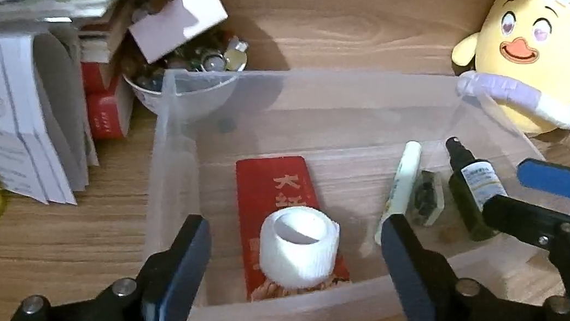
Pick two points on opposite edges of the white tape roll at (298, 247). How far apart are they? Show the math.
Actual span ≈ 3.8 cm
Opposite edges: (259, 246), (337, 250)
Span in pixels = √((337 − 259)² + (250 − 246)²) = 78 px
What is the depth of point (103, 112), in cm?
22.8
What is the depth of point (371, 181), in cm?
26.8
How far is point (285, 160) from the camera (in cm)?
26.1
